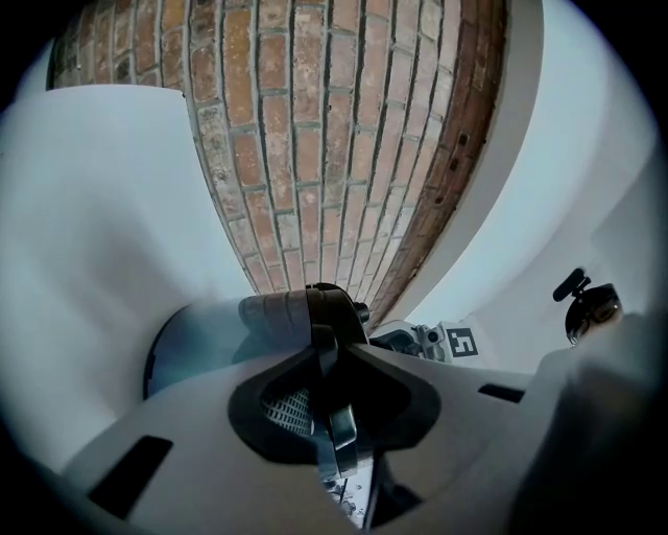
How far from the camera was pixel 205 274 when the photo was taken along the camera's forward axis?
0.251 metres

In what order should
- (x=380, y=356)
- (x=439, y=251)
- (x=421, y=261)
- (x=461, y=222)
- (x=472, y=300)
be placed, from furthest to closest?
(x=472, y=300)
(x=421, y=261)
(x=439, y=251)
(x=461, y=222)
(x=380, y=356)

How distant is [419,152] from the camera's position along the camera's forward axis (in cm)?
29.8

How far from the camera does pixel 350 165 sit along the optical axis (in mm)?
304

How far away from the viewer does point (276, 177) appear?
0.289 m

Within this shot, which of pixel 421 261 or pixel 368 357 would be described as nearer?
pixel 368 357

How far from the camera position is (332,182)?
0.324m

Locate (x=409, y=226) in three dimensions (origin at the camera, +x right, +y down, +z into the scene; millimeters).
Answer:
(259, -130, 468)

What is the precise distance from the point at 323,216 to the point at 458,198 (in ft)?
1.487

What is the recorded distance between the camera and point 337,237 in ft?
1.456

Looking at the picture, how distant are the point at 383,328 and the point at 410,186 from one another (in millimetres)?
361

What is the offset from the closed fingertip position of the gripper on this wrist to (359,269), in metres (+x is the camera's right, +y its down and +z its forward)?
(0.104, -0.044, 0.463)

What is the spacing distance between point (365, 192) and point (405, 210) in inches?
5.81

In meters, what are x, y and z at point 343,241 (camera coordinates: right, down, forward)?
(0.044, -0.073, 0.460)

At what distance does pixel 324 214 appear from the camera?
1.248 ft

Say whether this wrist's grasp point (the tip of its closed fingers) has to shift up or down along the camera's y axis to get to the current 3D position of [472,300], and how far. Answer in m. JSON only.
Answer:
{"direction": "down", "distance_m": 0.197}

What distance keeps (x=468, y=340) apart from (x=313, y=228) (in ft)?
1.327

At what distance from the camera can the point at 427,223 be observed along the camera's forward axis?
47.4 cm

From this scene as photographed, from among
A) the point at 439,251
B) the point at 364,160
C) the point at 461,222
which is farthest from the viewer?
the point at 439,251

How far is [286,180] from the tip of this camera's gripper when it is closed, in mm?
315

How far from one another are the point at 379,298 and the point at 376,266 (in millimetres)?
279

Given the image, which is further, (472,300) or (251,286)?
(472,300)

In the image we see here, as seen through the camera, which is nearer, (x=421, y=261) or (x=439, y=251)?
(x=439, y=251)

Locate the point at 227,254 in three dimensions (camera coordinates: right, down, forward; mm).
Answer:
(-251, -30, 350)

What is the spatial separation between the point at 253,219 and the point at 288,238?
10.3cm

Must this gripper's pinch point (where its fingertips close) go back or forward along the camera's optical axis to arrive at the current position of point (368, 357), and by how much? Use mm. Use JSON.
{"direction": "back", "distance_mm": 29}

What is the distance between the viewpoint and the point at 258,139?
228mm
